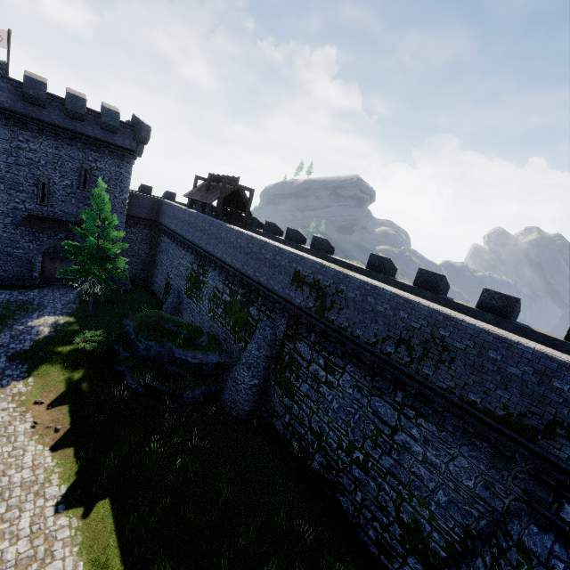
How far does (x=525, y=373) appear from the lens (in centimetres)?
800

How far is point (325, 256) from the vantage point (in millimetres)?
18984

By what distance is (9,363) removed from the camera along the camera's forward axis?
15.9 metres

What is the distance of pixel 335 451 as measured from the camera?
1328cm

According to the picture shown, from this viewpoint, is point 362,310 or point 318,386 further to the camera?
point 318,386

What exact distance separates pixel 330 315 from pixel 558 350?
27.6ft

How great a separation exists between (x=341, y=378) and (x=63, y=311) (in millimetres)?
22820

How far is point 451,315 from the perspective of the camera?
9477 millimetres

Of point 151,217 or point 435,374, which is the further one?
point 151,217

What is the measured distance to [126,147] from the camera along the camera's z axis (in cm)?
2705

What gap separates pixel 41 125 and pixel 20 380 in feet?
67.9

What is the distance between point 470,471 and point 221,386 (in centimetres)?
1373

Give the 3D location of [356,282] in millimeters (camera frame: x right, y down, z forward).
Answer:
(3101, -96, 12328)

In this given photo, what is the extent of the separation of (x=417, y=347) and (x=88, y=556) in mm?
12807

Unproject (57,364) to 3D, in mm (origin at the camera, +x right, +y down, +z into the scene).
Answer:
(-13548, 4746, 16969)

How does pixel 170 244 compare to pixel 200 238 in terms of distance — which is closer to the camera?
pixel 200 238

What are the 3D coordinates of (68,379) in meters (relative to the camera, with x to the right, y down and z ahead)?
(-12.34, 5.40, 16.22)

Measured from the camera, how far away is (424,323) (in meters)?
10.1

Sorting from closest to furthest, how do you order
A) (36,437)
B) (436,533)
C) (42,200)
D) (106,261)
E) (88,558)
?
1. (88,558)
2. (436,533)
3. (36,437)
4. (106,261)
5. (42,200)

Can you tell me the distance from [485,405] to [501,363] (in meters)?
1.39

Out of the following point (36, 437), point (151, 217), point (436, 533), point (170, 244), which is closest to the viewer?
point (436, 533)

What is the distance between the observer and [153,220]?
33.4 metres

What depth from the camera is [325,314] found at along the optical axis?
44.4ft
